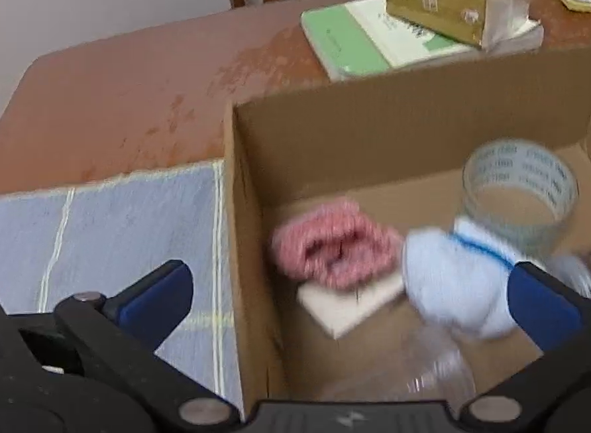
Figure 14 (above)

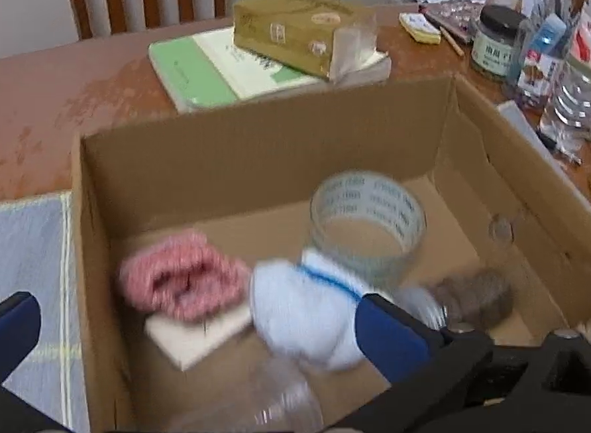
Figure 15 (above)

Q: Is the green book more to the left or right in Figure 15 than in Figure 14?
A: left
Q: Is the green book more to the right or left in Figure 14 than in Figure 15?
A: right
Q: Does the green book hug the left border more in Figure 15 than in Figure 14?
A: yes
